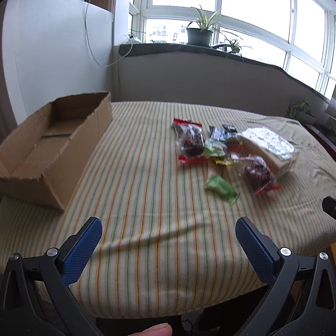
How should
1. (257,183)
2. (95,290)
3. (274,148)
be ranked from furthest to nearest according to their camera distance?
(274,148)
(257,183)
(95,290)

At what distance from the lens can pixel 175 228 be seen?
15.3cm

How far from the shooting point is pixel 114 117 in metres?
0.340

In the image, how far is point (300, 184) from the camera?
21.2 centimetres

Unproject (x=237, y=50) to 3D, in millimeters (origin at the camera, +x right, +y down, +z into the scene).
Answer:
(340, -585, 576)

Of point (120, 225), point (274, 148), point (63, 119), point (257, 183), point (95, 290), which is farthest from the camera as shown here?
point (63, 119)

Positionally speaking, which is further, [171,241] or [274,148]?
[274,148]

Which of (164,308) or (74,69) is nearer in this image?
(164,308)

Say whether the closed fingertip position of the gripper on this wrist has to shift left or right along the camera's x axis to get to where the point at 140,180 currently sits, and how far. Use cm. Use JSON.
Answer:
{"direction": "left", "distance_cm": 3.5}

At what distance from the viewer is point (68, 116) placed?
318mm

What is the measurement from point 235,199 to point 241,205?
11 mm

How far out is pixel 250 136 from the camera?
0.251 metres

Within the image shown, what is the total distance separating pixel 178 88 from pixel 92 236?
0.813 metres

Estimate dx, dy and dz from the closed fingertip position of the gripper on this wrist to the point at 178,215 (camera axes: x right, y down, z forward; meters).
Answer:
(0.011, 0.013, 0.037)

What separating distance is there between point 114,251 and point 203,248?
3.35 inches

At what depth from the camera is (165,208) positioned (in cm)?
17.2

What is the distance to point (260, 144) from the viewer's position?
0.770 feet

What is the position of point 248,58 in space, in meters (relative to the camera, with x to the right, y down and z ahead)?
(0.422, -0.585, 0.612)

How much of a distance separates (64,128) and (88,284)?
30.7 centimetres

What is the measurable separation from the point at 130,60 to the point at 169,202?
771 millimetres

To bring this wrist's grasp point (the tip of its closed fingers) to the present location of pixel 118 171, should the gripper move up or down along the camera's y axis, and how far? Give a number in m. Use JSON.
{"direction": "up", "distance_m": 0.034}

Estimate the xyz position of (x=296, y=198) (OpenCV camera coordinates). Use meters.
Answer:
(0.202, 0.047, 0.188)

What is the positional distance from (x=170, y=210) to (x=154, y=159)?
0.288 feet

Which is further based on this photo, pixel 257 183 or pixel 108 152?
pixel 108 152

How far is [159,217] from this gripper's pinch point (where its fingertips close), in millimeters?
38

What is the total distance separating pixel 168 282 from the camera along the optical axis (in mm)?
117

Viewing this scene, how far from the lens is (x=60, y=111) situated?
12.16 inches
